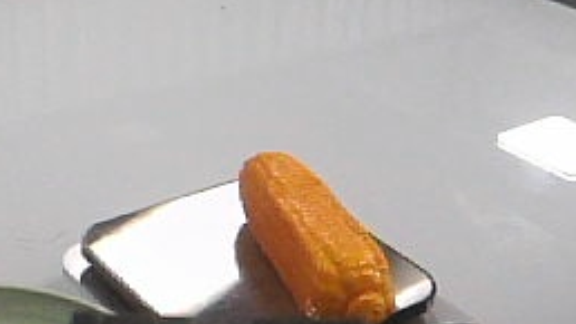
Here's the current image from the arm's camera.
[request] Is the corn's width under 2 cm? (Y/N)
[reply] N
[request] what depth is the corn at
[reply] 48.0 cm from the camera.
